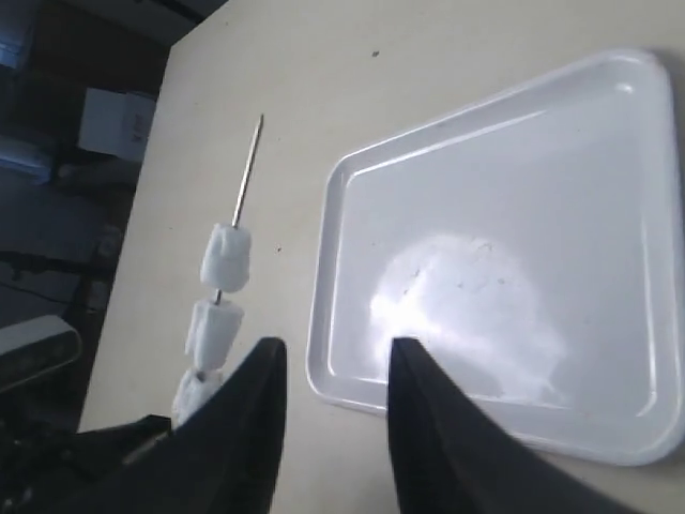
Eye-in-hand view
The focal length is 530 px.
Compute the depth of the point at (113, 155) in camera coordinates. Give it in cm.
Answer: 165.0 centimetres.
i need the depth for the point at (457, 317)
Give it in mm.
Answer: 308 millimetres.
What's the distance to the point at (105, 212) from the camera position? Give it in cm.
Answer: 194.1 centimetres.
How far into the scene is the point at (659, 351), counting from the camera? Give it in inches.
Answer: 8.5 inches.
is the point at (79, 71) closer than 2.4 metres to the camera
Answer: Yes.
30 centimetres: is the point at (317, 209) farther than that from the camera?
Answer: Yes.
